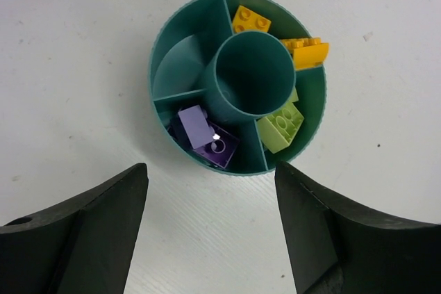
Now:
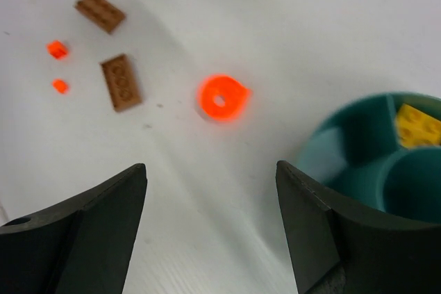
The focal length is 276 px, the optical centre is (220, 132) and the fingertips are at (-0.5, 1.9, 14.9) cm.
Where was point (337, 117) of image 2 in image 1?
[182, 18]
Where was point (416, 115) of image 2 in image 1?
[247, 13]
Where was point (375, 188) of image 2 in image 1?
[213, 73]
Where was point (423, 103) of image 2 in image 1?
[253, 3]
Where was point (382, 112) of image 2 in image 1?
[220, 11]
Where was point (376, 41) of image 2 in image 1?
out of view
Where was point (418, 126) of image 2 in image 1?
[249, 22]
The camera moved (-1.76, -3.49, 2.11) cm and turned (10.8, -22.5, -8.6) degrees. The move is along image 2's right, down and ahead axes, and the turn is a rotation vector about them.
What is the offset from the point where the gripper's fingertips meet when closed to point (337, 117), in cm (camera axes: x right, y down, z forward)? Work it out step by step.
Same point in image 1: (182, 18)
Lens distortion: small
Corrected for the turn = (182, 18) rotated by (-10.8, 22.5, 8.6) degrees = (305, 77)
Parallax in y = 77 - 117 = -40 px
Pixels from centre = 77 - 132 = -55 px
Depth = (focal length · move down - pixels from centre · move ahead) / parallax = (276 · (-3.49) - (-55) · 2.11) / (-40) = (-963.24 - (-116.05)) / (-40) = -847.19 / (-40) = 21.2 cm
Right of the camera = (x - centre x) · depth / focal length = (337 - 220) · 21.2 / 276 = 9.0 cm
Down from the camera = (y - centre y) · depth / focal length = (117 - 132) · 21.2 / 276 = -1.2 cm
From the fingertips = (right, down, depth) - fingertips = (9.0, -1.2, 21.2) - (-0.5, 1.9, 14.9) = (9.5, -3.1, 6.3) cm
Between the fingers? no
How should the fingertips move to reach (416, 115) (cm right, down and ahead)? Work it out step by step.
Same point in image 1: (247, 13)
Lens distortion: small
Corrected for the turn = (247, 13) rotated by (-10.8, 22.5, 8.6) degrees = (377, 74)
Parallax in y = 74 - 115 = -41 px
Pixels from centre = 74 - 132 = -58 px
Depth = (focal length · move down - pixels from centre · move ahead) / parallax = (276 · (-3.49) - (-58) · 2.11) / (-41) = (-963.24 - (-122.38)) / (-41) = -840.86 / (-41) = 20.5 cm
Right of the camera ≈ 14.8 cm
Down from the camera ≈ -1.3 cm
From the fingertips = (right, down, depth) - fingertips = (14.8, -1.3, 20.5) - (-0.5, 1.9, 14.9) = (15.3, -3.2, 5.6) cm
Between the fingers? no
